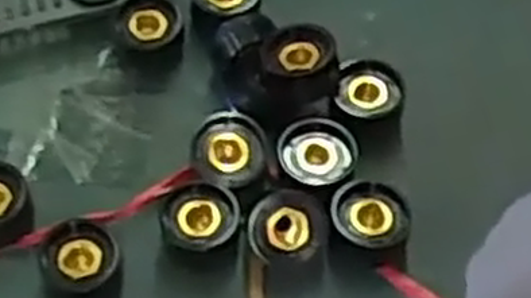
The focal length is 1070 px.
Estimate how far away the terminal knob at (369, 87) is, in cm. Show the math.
Edges: (334, 94), (404, 94)
Physical span ≈ 3.6 cm
Span in the image = 404 - 334 = 70 px
Depth = focal length · physical span / span in the image = 1070 · 3.6 / 70 = 55.0 cm
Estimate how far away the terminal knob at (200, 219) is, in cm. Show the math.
Edges: (159, 217), (240, 217)
Physical span ≈ 3.9 cm
Span in the image = 240 - 159 = 81 px
Depth = focal length · physical span / span in the image = 1070 · 3.9 / 81 = 51.5 cm
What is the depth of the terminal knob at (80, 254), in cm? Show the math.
Edges: (40, 258), (121, 258)
Physical span ≈ 3.9 cm
Span in the image = 121 - 40 = 81 px
Depth = focal length · physical span / span in the image = 1070 · 3.9 / 81 = 51.5 cm
